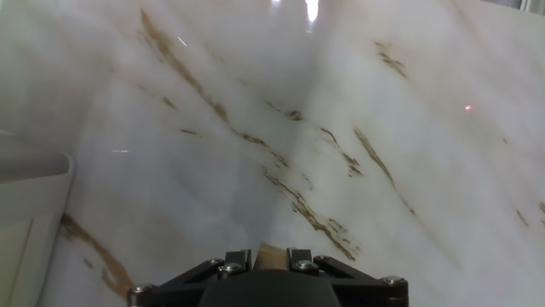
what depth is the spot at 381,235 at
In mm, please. 272mm
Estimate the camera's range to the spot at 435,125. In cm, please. 26.9cm
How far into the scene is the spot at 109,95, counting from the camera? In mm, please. 276mm
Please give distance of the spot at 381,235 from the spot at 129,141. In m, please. 0.191m
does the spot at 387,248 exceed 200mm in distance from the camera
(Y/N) Y
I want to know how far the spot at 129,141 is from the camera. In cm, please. 27.6cm
